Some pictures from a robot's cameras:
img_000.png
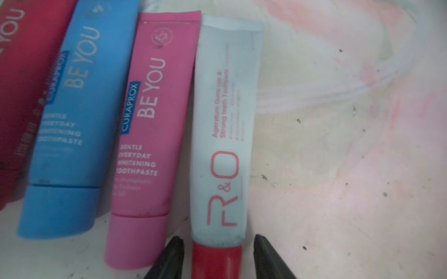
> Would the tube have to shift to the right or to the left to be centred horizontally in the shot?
right
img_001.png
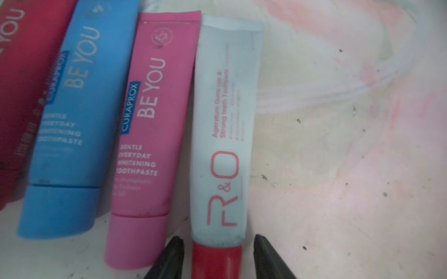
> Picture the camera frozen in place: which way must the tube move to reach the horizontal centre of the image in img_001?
right
